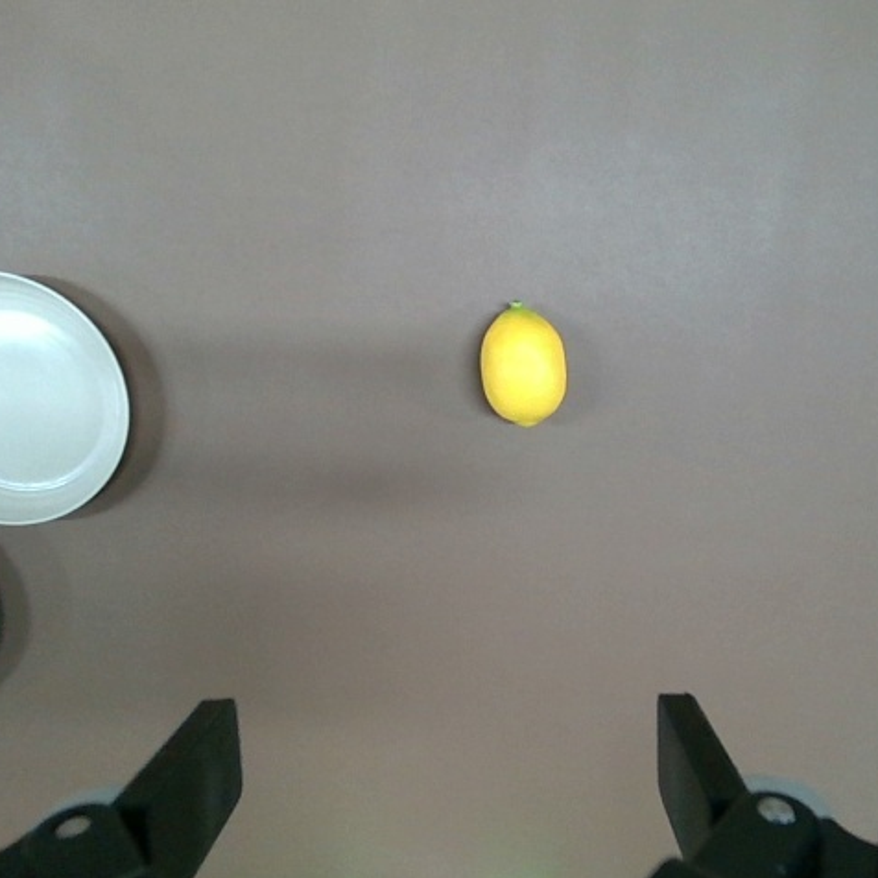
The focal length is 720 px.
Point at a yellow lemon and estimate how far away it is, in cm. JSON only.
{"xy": [522, 366], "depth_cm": 51.1}
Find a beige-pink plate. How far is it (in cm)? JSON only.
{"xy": [11, 395], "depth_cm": 54.8}
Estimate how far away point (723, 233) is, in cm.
54.2
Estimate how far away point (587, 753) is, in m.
0.633
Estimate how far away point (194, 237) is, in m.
0.537
